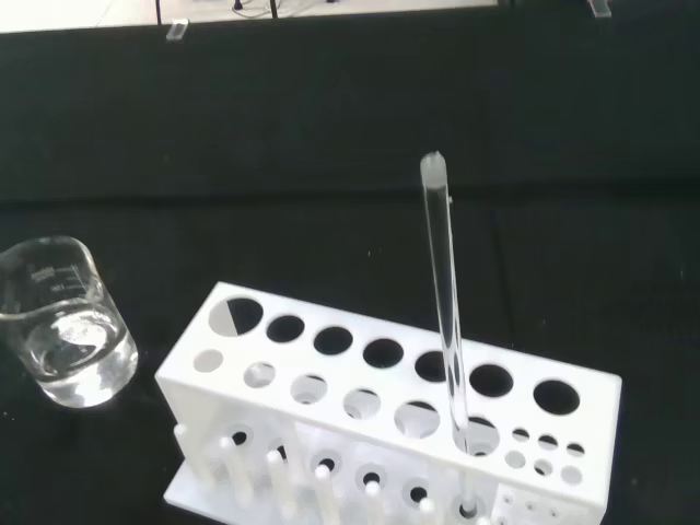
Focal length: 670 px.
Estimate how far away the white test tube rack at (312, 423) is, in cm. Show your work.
Actual span ≈ 22.5 cm
Edges: (161, 388), (607, 492)
Span in the image = √((607 - 161)² + (492 - 388)²) = 458 px
Depth = focal length × actual span / span in the image = 670 × 22.5 / 458 = 32.9 cm
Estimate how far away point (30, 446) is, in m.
0.429
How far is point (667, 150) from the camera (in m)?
0.586
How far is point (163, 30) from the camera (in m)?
0.815
